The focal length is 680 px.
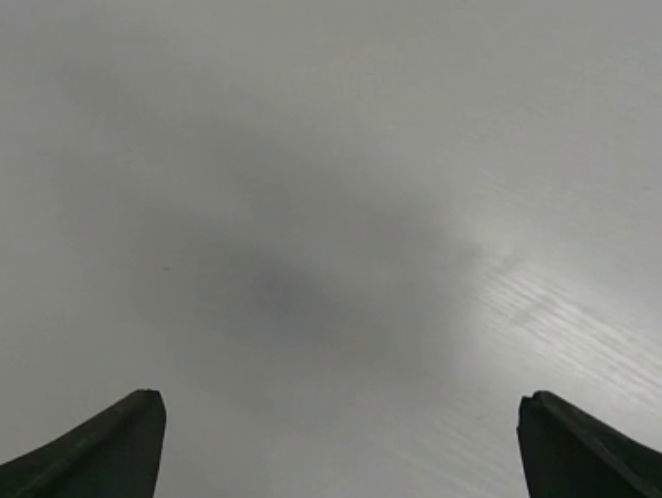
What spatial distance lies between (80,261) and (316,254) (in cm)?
13.1

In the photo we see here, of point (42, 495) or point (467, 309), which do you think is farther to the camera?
point (467, 309)

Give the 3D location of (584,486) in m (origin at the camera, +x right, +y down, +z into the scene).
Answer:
(0.041, 0.038, 0.105)

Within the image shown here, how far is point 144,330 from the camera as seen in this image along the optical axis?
374 millimetres

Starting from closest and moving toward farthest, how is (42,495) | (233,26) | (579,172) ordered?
(42,495) < (579,172) < (233,26)

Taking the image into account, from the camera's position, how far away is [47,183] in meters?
0.381

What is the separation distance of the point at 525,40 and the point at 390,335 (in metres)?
0.164

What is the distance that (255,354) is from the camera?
36.6cm

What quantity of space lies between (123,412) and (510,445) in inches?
10.61

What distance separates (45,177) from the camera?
1.249 feet

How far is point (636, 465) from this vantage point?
0.095 m

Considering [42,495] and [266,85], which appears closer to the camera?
[42,495]

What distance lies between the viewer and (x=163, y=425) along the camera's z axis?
152 mm

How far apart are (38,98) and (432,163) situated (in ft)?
0.709

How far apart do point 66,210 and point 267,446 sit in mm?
169

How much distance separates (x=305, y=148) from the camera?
1.190 ft

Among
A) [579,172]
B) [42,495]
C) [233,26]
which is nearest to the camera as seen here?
[42,495]

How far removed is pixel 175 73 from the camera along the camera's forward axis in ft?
1.219

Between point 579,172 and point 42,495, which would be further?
point 579,172

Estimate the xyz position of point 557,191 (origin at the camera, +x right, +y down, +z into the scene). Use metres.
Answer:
(0.115, -0.029, 0.346)

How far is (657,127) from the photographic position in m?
0.340

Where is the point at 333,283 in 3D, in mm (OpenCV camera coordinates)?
(1, 19, 361)

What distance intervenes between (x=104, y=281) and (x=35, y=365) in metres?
0.063
